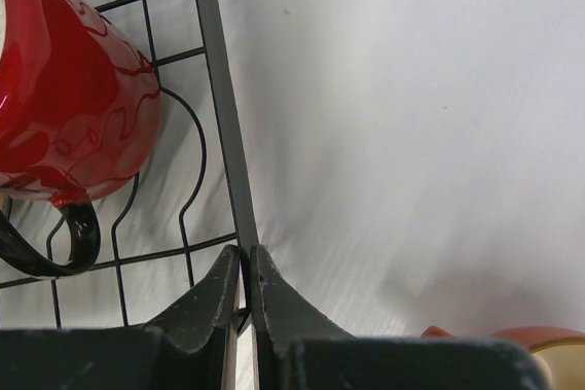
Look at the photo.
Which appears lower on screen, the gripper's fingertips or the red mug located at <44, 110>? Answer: the gripper's fingertips
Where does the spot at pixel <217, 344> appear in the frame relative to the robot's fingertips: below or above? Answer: below
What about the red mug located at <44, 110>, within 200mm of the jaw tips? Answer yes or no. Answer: yes
